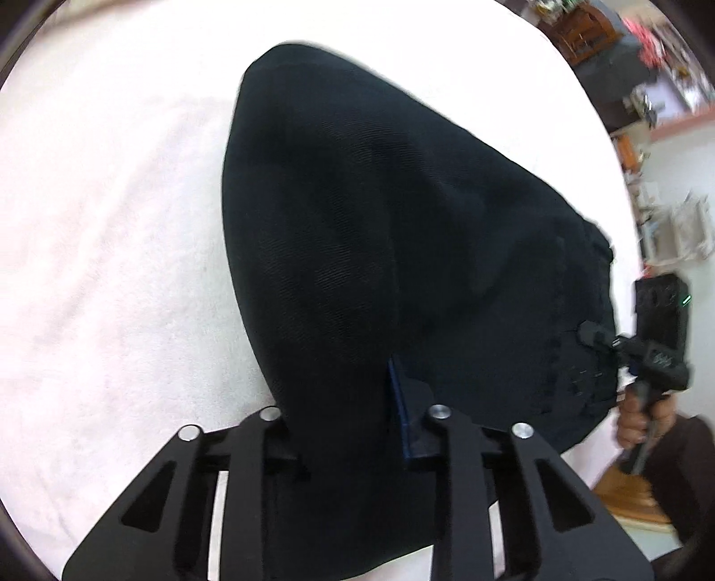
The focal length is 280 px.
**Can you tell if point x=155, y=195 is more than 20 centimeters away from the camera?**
No.

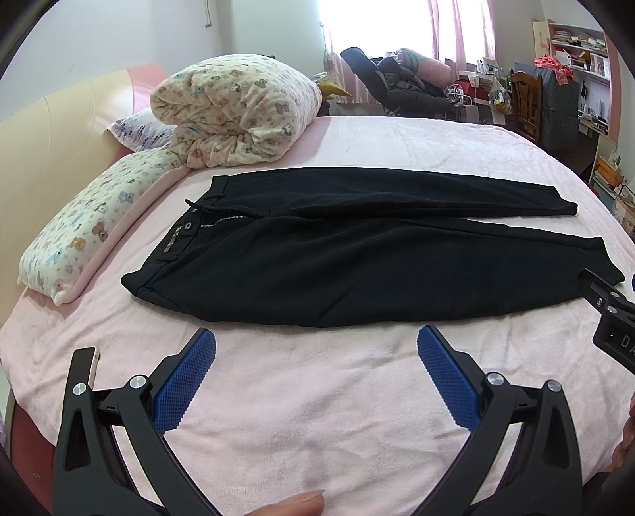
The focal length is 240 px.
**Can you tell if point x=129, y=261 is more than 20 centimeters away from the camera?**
Yes.

